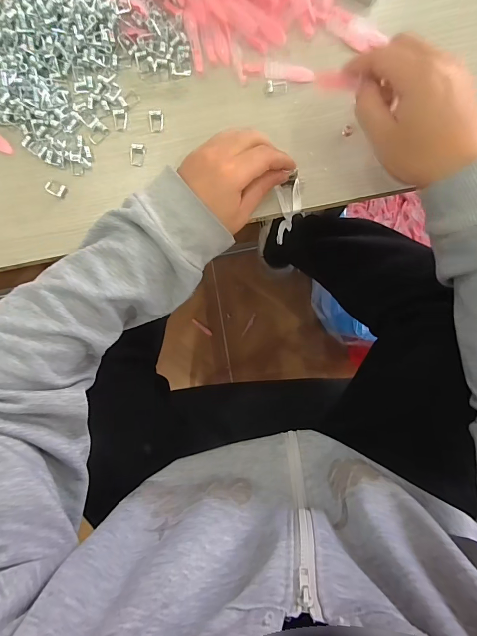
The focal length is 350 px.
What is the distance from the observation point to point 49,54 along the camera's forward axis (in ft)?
1.310

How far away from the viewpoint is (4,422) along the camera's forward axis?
284mm

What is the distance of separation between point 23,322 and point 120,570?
212 mm

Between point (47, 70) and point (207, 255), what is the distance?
296 mm

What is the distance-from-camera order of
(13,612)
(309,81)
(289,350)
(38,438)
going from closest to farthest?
(13,612) < (38,438) < (309,81) < (289,350)

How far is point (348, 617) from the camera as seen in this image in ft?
0.685

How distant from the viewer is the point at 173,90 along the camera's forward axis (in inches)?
15.77

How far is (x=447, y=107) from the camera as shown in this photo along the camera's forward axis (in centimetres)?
26.1

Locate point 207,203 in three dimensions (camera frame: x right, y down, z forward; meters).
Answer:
(-0.028, -0.102, 0.312)

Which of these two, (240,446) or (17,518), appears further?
(240,446)

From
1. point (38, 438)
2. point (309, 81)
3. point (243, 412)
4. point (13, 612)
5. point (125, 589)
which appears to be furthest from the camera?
point (243, 412)

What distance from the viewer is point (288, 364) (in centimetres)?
112.5

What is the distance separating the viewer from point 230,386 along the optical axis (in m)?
0.663

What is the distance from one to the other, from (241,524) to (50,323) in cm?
25.9

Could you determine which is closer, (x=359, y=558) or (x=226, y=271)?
(x=359, y=558)

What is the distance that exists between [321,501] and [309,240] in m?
0.480

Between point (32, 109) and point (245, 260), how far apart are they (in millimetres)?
784

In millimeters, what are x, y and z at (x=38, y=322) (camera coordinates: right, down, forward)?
(-173, 4, 301)

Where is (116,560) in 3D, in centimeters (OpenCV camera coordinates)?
(-9.3, 18.4, 26.5)

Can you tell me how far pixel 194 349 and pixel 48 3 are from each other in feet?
2.914

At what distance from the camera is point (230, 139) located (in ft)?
1.056

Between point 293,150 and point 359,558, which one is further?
point 293,150

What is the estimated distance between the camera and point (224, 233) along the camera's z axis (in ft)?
1.108
